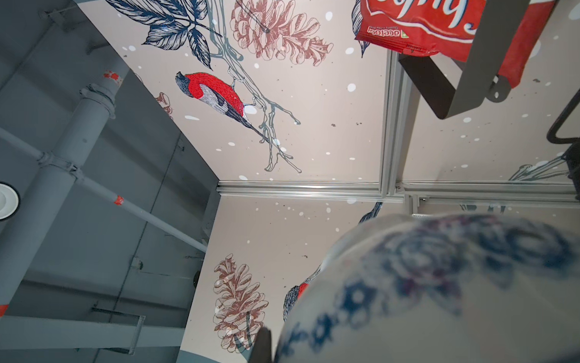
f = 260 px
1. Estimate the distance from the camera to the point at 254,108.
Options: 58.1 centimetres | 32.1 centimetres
58.1 centimetres
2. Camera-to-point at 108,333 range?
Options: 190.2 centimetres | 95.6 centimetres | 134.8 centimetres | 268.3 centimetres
190.2 centimetres
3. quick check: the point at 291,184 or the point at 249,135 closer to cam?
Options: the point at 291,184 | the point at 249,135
the point at 249,135
